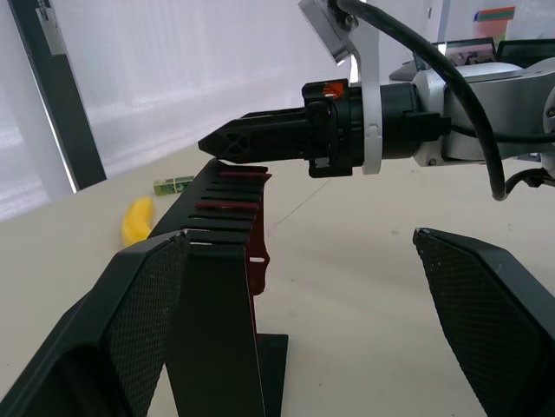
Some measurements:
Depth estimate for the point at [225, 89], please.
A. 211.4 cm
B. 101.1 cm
B.
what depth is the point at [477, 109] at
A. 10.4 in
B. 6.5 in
B.
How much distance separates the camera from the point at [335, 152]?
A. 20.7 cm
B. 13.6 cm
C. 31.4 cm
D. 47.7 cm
A.
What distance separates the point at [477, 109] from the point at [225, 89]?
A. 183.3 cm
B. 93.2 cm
B.
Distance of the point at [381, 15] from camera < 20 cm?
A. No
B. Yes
B.
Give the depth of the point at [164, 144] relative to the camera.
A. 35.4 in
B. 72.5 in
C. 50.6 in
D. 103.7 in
A.
